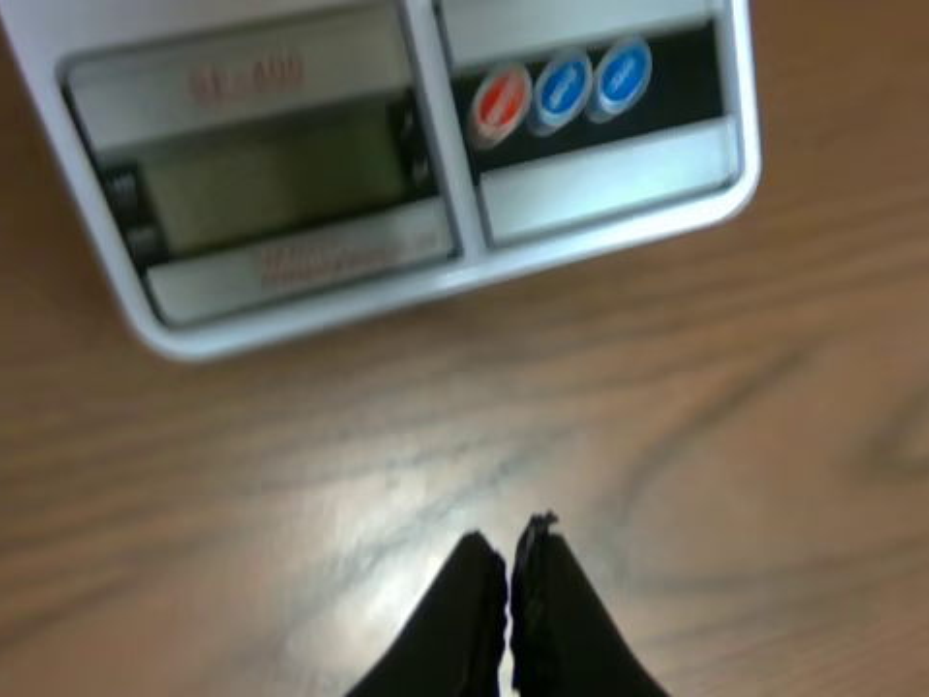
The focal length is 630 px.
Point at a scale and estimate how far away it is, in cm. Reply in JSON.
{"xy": [343, 157], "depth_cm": 13.4}
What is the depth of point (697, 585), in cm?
19.1
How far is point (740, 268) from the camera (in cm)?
17.8
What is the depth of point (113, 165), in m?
0.123
